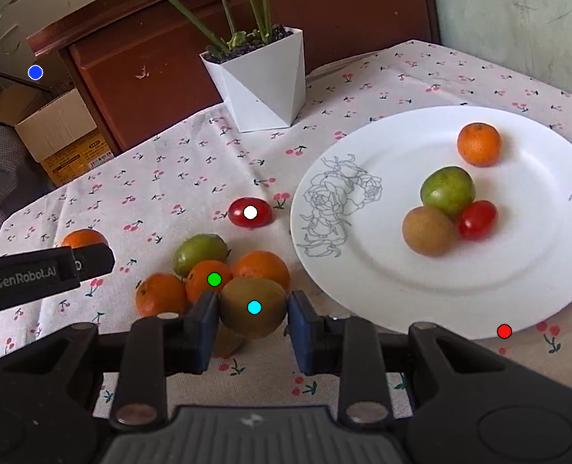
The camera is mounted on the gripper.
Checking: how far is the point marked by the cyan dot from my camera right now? Around 13.4 cm.
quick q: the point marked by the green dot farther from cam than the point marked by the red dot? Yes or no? Yes.
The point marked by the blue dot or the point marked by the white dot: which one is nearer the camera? The point marked by the white dot.
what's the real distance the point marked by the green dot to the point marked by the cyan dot Around 8.2 cm.
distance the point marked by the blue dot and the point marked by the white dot Around 70.0 cm.
